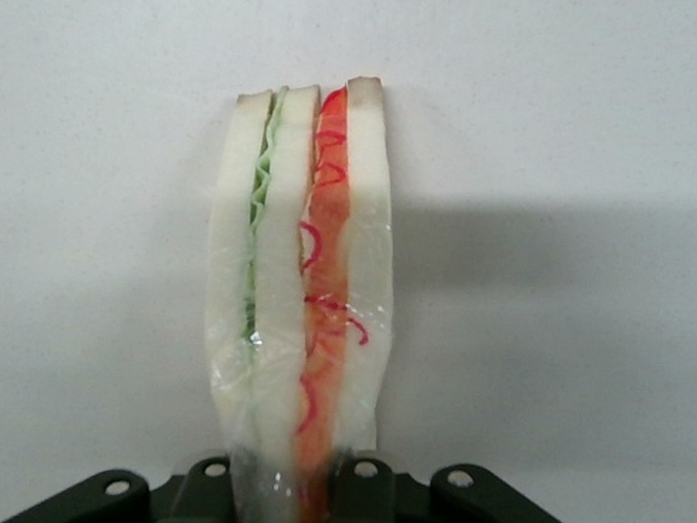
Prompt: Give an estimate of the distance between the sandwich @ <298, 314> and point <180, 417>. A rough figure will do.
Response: 11 cm

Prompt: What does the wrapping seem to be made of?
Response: It seems to be made of thin, clear plastic.

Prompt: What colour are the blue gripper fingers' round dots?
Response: The fingers are black, with whitish dots.

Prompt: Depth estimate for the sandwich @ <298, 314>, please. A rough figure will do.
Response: 13 cm

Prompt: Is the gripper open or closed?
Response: The gripper's fingers are partly open, with the item between them.

